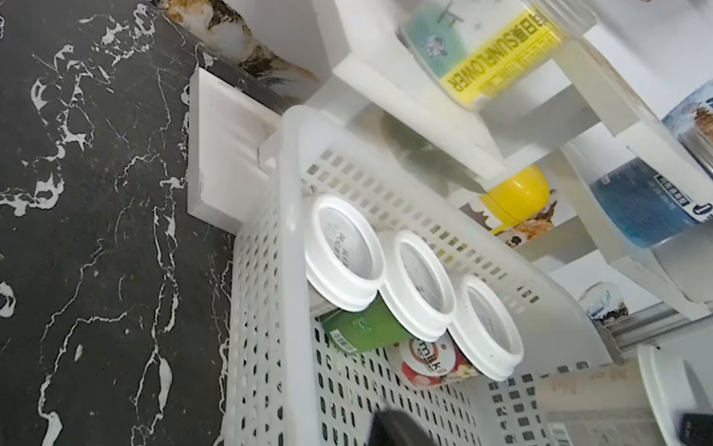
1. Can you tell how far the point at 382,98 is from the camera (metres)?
0.314 metres, roughly.
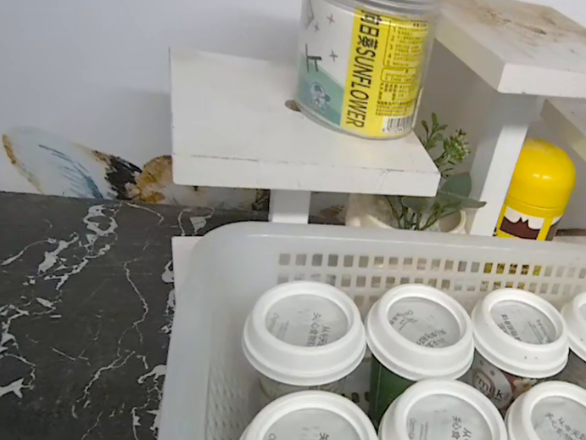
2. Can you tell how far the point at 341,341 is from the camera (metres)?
0.328 metres, roughly.
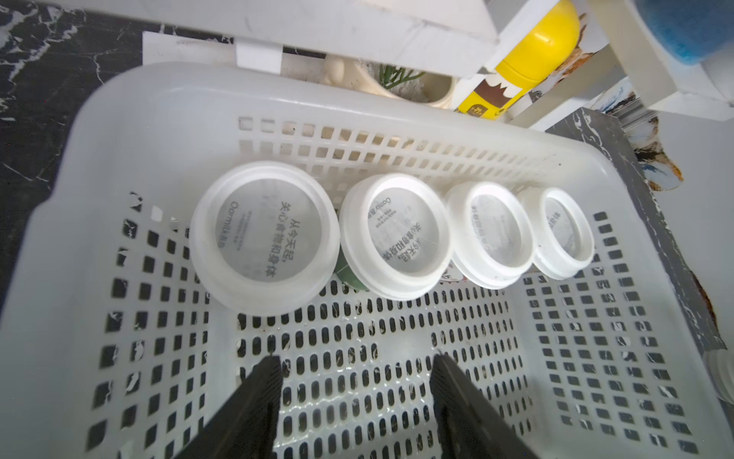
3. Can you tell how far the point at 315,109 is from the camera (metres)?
0.122 metres, roughly.
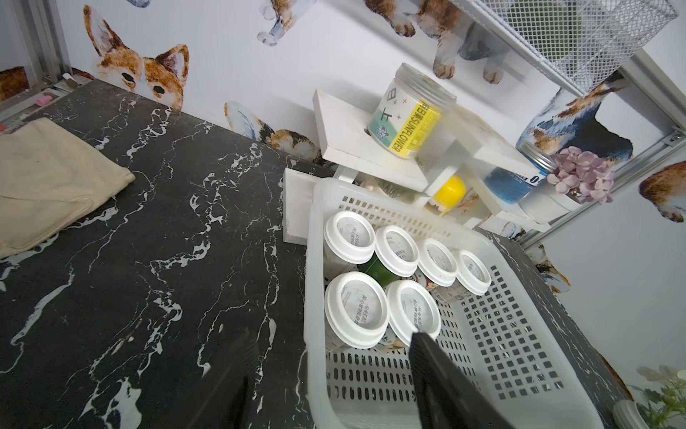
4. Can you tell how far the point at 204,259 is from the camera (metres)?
0.289 metres, roughly.
